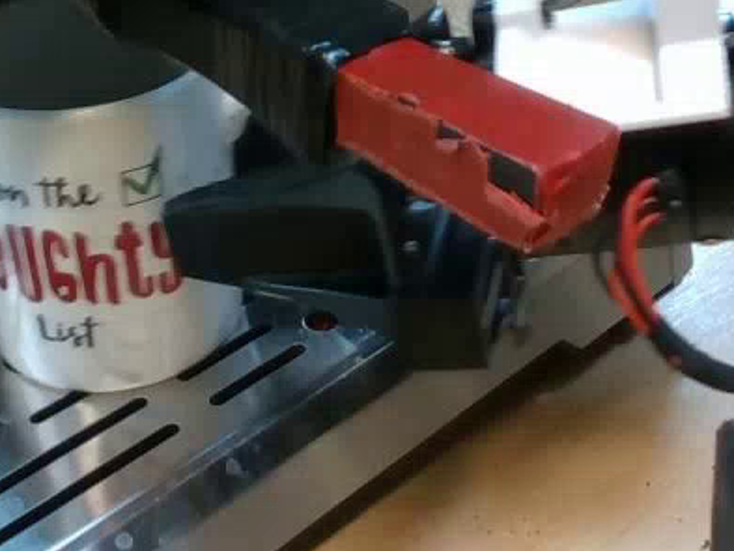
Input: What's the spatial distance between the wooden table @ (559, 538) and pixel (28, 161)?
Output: approx. 0.200 meters
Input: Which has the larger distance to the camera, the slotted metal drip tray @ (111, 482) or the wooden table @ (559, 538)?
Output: the wooden table
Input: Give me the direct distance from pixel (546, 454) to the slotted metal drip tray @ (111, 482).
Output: approx. 0.155 meters
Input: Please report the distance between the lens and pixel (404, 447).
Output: approx. 0.359 meters
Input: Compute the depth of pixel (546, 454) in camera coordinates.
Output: approx. 0.389 meters
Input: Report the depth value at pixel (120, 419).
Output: approx. 0.328 meters
